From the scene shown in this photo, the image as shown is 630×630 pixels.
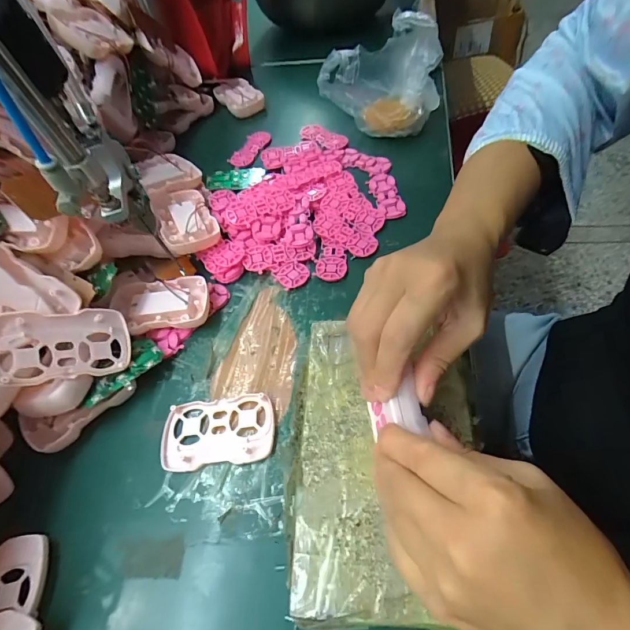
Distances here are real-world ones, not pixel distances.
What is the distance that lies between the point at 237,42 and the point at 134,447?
61.3 centimetres

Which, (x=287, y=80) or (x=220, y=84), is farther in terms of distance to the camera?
(x=287, y=80)

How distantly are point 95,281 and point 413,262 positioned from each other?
0.923ft

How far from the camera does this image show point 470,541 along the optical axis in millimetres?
126

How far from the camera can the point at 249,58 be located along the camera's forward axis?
0.628 m

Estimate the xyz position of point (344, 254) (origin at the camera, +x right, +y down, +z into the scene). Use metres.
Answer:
(0.032, -0.063, 0.379)

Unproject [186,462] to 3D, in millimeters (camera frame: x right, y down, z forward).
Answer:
(-98, 114, 277)

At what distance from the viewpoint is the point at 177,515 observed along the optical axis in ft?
0.852

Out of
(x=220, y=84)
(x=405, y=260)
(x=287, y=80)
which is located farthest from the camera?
(x=287, y=80)

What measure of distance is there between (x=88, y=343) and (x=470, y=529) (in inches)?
11.98

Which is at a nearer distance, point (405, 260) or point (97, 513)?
point (405, 260)

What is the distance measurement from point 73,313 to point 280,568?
248 millimetres

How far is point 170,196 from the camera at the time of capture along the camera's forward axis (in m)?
0.417

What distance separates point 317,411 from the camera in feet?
0.865

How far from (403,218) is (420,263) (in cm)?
22.6

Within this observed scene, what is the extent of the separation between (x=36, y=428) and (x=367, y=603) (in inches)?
11.36

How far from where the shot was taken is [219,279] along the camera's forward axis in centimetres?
38.2

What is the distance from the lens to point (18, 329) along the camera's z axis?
11.06 inches

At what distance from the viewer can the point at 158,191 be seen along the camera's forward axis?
412 mm

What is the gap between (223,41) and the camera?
0.591m

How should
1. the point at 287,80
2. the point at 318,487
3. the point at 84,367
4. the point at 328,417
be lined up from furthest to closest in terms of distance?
the point at 287,80 > the point at 84,367 > the point at 328,417 > the point at 318,487

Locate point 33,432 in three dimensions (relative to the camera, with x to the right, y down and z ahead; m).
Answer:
(-0.226, 0.096, 0.302)

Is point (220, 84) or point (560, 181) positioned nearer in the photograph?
point (560, 181)
